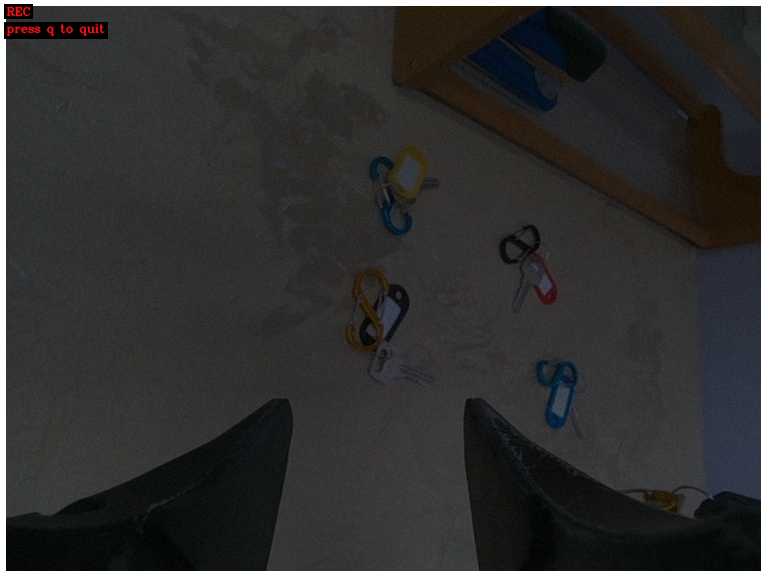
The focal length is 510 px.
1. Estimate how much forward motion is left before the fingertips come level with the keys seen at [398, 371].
Roughly 11.6 centimetres ahead of the tips.
